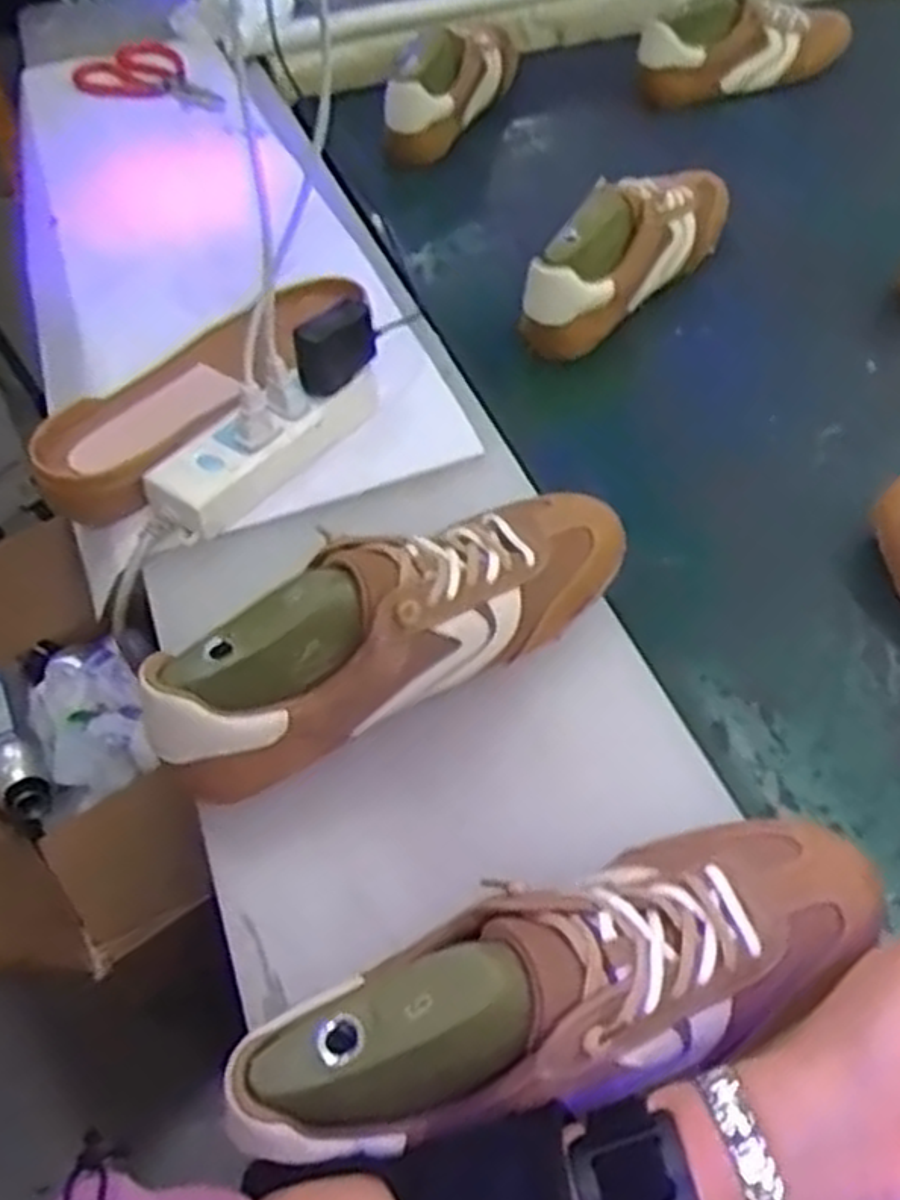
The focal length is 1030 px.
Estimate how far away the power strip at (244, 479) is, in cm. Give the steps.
Endpoints: (163, 520), (369, 369)
Actual span ≈ 16.3 cm
Span in pixels = √((369 - 163)² + (520 - 369)²) = 255 px
Depth = focal length · actual span / span in pixels = 1030 · 16.3 / 255 = 65.8 cm
